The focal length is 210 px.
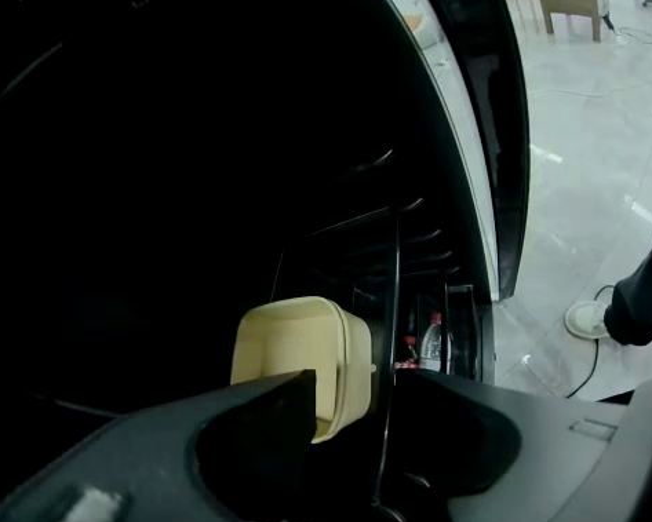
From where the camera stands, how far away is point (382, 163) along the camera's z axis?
16.2 centimetres

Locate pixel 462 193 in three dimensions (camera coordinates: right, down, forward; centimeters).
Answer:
(13.7, -7.1, 18.0)

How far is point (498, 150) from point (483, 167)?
0.076 ft

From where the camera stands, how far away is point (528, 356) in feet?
1.34

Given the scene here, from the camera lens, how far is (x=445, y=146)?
14.0cm

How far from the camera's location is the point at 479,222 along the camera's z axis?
0.722ft

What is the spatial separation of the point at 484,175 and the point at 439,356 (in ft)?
1.13

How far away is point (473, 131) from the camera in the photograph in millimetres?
130

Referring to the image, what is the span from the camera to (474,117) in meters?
0.12

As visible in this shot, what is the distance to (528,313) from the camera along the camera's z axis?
45.1cm

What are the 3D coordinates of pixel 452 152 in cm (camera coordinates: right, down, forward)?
(10.2, -9.2, 14.3)

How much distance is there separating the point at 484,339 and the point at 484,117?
0.61 m

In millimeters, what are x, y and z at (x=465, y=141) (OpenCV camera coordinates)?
(112, -102, 137)

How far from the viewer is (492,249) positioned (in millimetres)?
289

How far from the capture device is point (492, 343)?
478 millimetres
